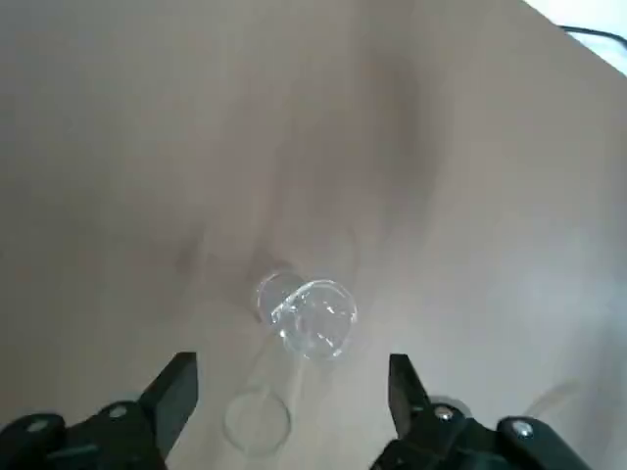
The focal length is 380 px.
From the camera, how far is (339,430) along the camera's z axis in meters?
0.297

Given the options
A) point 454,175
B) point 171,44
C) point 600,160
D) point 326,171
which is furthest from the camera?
point 600,160

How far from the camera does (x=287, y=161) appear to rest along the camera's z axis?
0.849 ft

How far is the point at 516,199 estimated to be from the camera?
357 mm

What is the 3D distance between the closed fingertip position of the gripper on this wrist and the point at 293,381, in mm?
131

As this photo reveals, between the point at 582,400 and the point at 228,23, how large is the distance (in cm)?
52.3

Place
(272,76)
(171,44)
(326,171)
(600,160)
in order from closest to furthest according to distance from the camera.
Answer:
(171,44) → (272,76) → (326,171) → (600,160)

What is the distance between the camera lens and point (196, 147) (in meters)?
0.233

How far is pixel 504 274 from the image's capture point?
1.179ft

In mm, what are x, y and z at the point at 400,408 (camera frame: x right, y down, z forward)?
(27, 53, 120)

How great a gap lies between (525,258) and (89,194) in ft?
1.217

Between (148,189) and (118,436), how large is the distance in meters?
0.164

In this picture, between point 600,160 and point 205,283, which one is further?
point 600,160

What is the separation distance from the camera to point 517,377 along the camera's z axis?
1.253ft

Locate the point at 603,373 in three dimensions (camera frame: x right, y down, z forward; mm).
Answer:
(343, 158, 448)

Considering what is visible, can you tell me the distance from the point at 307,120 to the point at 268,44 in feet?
0.177

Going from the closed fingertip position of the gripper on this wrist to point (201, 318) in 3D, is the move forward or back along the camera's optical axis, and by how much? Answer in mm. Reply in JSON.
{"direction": "forward", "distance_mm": 88}

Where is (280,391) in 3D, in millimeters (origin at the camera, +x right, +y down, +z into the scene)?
(-25, 109, 273)

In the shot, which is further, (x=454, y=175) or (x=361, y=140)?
(x=454, y=175)

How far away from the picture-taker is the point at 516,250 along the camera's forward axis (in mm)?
364

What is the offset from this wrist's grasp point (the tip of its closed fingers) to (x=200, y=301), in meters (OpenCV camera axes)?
(-0.065, -0.012, 0.087)

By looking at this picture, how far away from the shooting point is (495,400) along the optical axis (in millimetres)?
371

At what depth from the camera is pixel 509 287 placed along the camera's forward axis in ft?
1.195

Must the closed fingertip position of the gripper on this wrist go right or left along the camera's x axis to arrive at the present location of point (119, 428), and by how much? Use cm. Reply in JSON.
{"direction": "left", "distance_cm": 4.0}

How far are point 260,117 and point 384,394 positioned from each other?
0.236 m

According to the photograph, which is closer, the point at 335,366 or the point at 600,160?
the point at 335,366
